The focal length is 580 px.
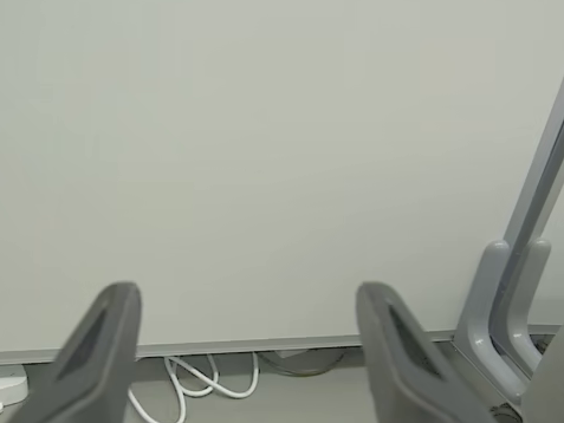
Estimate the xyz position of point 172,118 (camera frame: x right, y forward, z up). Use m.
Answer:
(-0.120, 0.642, 0.101)

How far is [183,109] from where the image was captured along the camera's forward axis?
25.25 inches

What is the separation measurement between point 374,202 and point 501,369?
32.9 cm

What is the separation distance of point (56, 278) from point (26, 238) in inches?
2.46

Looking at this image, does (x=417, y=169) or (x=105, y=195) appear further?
(x=417, y=169)

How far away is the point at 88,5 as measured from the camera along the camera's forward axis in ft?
1.879

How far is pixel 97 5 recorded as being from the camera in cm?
57.5

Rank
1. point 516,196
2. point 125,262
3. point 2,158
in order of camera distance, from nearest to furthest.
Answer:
1. point 2,158
2. point 125,262
3. point 516,196

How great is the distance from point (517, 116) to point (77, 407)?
781mm

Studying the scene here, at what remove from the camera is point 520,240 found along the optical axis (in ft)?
2.863

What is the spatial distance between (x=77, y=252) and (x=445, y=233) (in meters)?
0.494

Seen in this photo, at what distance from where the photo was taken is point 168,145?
2.146ft

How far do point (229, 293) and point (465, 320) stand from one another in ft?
1.279

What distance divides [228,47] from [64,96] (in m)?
0.179

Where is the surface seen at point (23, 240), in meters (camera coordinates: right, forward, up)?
(-0.297, 0.654, -0.034)

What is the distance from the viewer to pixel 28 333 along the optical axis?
705 mm

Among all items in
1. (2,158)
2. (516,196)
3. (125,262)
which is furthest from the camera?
(516,196)

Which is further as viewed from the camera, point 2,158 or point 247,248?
point 247,248

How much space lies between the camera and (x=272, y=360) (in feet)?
2.911

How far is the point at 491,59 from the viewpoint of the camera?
721 millimetres

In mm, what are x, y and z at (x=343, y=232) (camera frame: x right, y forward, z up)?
(83, 771, -29)

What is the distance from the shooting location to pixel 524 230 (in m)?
0.868
